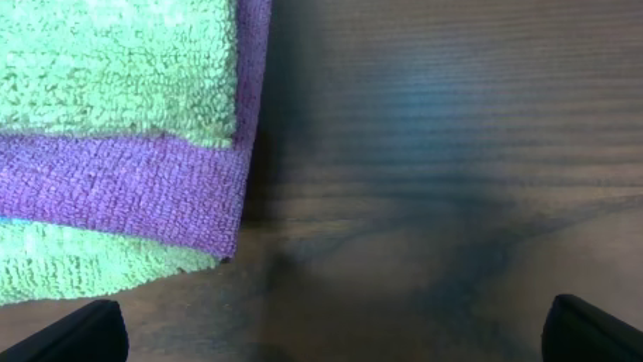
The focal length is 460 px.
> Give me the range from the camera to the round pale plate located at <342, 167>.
not in the image
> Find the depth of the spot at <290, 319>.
about 0.175m
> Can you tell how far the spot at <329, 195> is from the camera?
about 0.193m
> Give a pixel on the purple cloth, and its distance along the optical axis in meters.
<56, 185>, 0.125m
